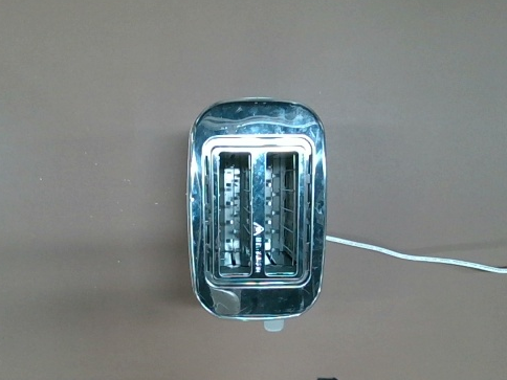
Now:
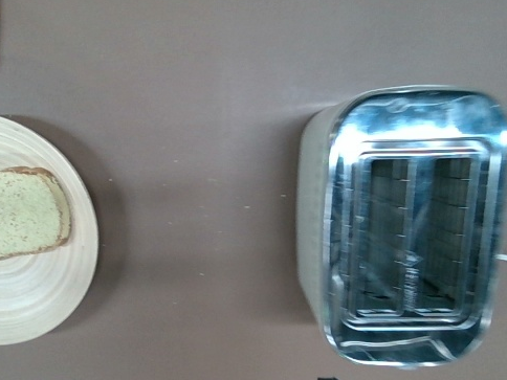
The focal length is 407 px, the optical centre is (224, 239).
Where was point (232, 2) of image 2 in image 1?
[141, 37]
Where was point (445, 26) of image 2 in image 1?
[311, 60]
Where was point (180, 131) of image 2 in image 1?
[100, 139]
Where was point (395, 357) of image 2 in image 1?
[250, 311]
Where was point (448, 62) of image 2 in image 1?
[316, 87]
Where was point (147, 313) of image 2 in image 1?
[72, 296]
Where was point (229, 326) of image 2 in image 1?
[144, 307]
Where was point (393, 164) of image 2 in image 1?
[242, 157]
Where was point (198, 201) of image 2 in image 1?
[116, 198]
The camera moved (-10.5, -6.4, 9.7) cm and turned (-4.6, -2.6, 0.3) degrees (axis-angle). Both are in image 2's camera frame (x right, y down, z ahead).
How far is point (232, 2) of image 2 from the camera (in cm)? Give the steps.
Same point in image 1: (141, 37)
Lens distortion: small
Without the rotation = (141, 37) rotated by (4.6, 2.6, -0.3) degrees = (156, -3)
Disparity in x = 156 - 232 = -76 px
Pixels from centre = 156 - 224 = -68 px
Depth = (focal length * move right - pixels from centre * move ahead) / disparity = (407 * (-10.5) - (-68) * 9.7) / (-76) = (-4273.5 - (-659.6)) / (-76) = -3613.9 / (-76) = 47.6 cm
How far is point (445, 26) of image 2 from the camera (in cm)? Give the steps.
Same point in image 1: (311, 60)
Lens distortion: small
Without the rotation = (311, 60) rotated by (4.6, 2.6, -0.3) degrees = (333, 17)
Disparity in x = 333 - 445 = -112 px
Pixels from centre = 333 - 224 = 109 px
Depth = (focal length * move right - pixels from centre * move ahead) / disparity = (407 * (-10.5) - 109 * 9.7) / (-112) = (-4273.5 - 1057.3) / (-112) = -5330.8 / (-112) = 47.6 cm
